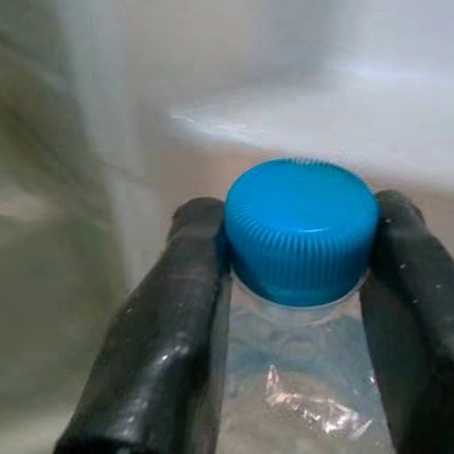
Q: Tell me the width of the blue cap in the real world. Roughly is fine. Spell it out.
A: Three centimetres
Q: Where along the depth axis is the blue cap, counting from the camera? Roughly is fine. Spell it out.
A: Eight centimetres
